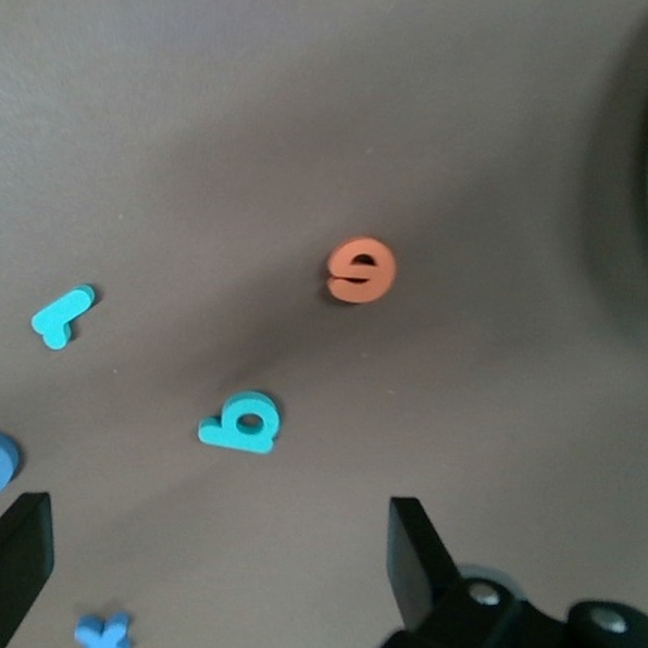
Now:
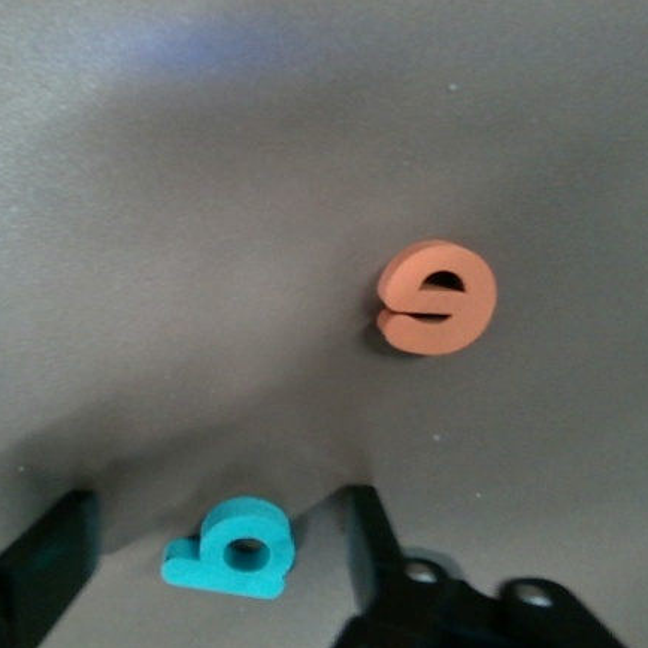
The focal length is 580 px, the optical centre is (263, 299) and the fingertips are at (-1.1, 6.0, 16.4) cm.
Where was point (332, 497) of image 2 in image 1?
[301, 391]
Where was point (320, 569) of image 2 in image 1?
[294, 435]
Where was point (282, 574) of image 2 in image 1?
[272, 437]
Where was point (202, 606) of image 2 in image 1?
[222, 460]
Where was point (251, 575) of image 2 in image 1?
[253, 437]
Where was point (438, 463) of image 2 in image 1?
[365, 371]
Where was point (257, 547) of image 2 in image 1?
[256, 419]
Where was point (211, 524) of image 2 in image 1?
[229, 404]
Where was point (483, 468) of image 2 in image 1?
[393, 374]
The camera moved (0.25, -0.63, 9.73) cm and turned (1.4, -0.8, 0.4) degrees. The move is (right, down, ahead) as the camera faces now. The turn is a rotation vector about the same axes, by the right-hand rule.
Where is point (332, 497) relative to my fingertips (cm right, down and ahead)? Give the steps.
In image 1: (301, 391)
Lens distortion: small
With the camera's turn undone = (301, 391) rotated by (-1.4, 0.8, -0.4) degrees = (310, 405)
Parallax in y = 405 − 497 = -92 px
Pixels from centre = 405 − 299 = 106 px
Depth = (focal length × move down − pixels from centre × move ahead) ÷ parallax = (580 × (-0.63) − 106 × 9.73) ÷ (-92) = (-365.4 − 1031.38) ÷ (-92) = -1396.78 ÷ (-92) = 15.2 cm
Right of the camera = (x − centre x) × depth ÷ focal length = (332 − 263) × 15.2 ÷ 580 = 1.8 cm
Down from the camera = (y − centre y) × depth ÷ focal length = (497 − 299) × 15.2 ÷ 580 = 5.2 cm
From the fingertips = (right, down, depth) − fingertips = (1.8, 5.2, 15.2) − (-1.1, 6.0, 16.4) = (2.9, -0.8, -1.2) cm
Would closing now pinch that exact spot? maybe
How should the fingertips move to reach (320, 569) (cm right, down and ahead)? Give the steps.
In image 1: (294, 435)
Lens distortion: small
With the camera's turn undone = (294, 435) rotated by (-1.4, 0.8, -0.4) degrees = (303, 450)
Parallax in y = 450 − 569 = -119 px
Pixels from centre = 450 − 299 = 151 px
Depth = (focal length × move down − pixels from centre × move ahead) ÷ parallax = (580 × (-0.63) − 151 × 9.73) ÷ (-119) = (-365.4 − 1469.23) ÷ (-119) = -1834.63 ÷ (-119) = 15.4 cm
Right of the camera = (x − centre x) × depth ÷ focal length = (320 − 263) × 15.4 ÷ 580 = 1.5 cm
Down from the camera = (y − centre y) × depth ÷ focal length = (569 − 299) × 15.4 ÷ 580 = 7.2 cm
From the fingertips = (right, down, depth) − fingertips = (1.5, 7.2, 15.4) − (-1.1, 6.0, 16.4) = (2.6, 1.2, -1.0) cm
Would closing now pinch that exact spot? maybe
